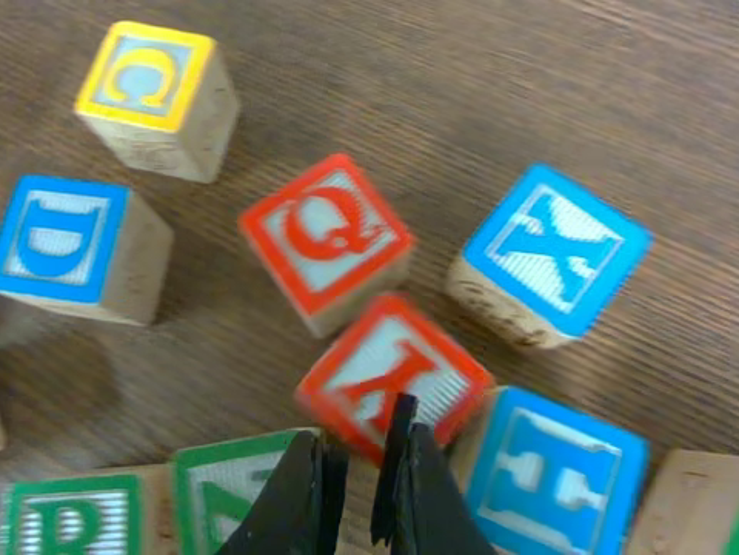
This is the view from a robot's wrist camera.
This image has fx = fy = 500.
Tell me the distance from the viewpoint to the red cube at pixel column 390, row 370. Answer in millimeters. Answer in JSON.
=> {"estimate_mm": 106}
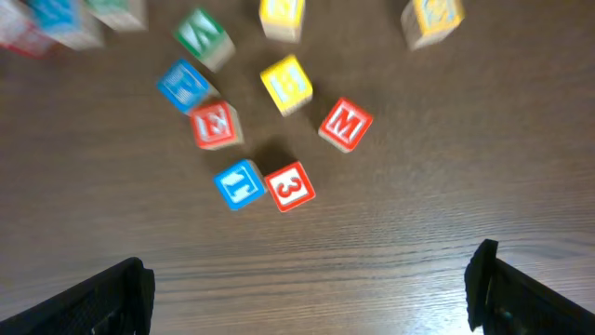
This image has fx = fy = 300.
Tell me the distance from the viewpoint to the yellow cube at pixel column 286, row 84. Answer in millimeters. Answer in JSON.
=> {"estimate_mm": 231}
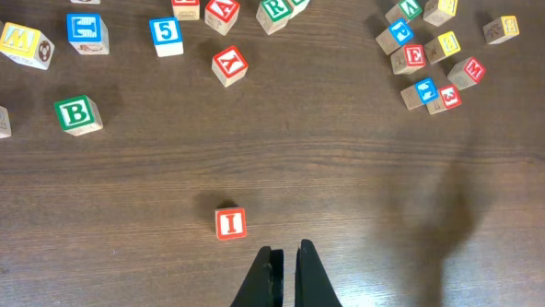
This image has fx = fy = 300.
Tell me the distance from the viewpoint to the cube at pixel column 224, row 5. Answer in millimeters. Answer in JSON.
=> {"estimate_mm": 349}
